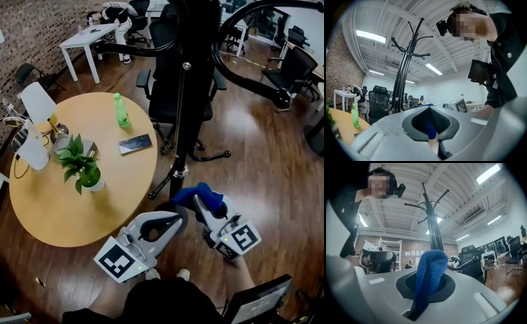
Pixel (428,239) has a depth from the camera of 331 cm.
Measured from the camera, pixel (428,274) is 7 cm away.
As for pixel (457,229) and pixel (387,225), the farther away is pixel (457,229).
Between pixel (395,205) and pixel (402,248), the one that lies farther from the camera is pixel (402,248).
